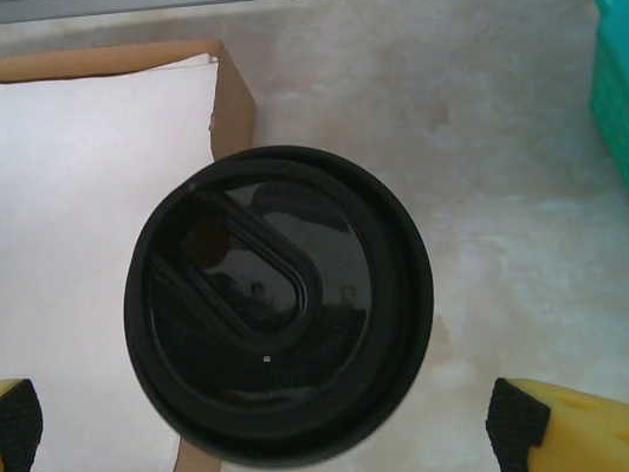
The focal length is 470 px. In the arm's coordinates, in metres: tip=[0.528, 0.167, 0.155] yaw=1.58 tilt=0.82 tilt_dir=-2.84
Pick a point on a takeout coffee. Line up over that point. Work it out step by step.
Takeout coffee: at (277, 309)
Going straight down, the gripper lands at: (285, 400)
Offset right in the image ≈ -0.002 m
Offset up in the image ≈ 0.021 m
Image right, in the arm's axes = (cos(yaw), sin(yaw)) = (cos(1.58), sin(1.58)) = (-0.009, 1.000)
Image up, in the arm's axes = (-sin(yaw), cos(yaw)) = (-1.000, -0.009)
Move = offset right · image right + offset up · image up = -0.002 · (-0.009, 1.000) + 0.021 · (-1.000, -0.009) = (-0.021, -0.002) m
New position = tip + move = (0.528, 0.167) + (-0.021, -0.002) = (0.507, 0.165) m
Length of the move = √((-0.021)² + (-0.002)²) = 0.021 m
Lined up already (within 0.02 m)? 0.021 ≥ 0.02, so no
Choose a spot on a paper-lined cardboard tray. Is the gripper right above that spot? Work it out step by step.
Paper-lined cardboard tray: at (51, 224)
Going straight down, the gripper lands at: (285, 400)
Offset right in the image ≈ -0.139 m
Offset up in the image ≈ 0.081 m
Image right, in the arm's axes = (cos(yaw), sin(yaw)) = (cos(1.58), sin(1.58)) = (-0.009, 1.000)
Image up, in the arm's axes = (-sin(yaw), cos(yaw)) = (-1.000, -0.009)
Move = offset right · image right + offset up · image up = -0.139 · (-0.009, 1.000) + 0.081 · (-1.000, -0.009) = (-0.080, -0.140) m
New position = tip + move = (0.528, 0.167) + (-0.080, -0.140) = (0.448, 0.027) m
Length of the move = √((-0.080)² + (-0.140)²) = 0.161 m
Lined up (within 0.02 m)? 0.161 ≥ 0.02, so no
